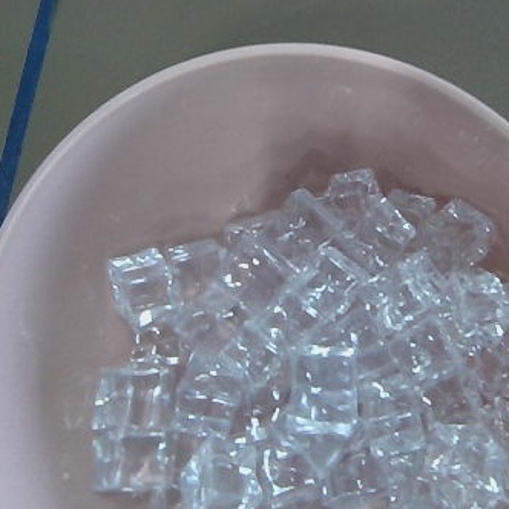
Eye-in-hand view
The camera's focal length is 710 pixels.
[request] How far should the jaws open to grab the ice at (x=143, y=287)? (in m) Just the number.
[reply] 0.023
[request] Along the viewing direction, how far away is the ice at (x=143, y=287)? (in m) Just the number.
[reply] 0.272
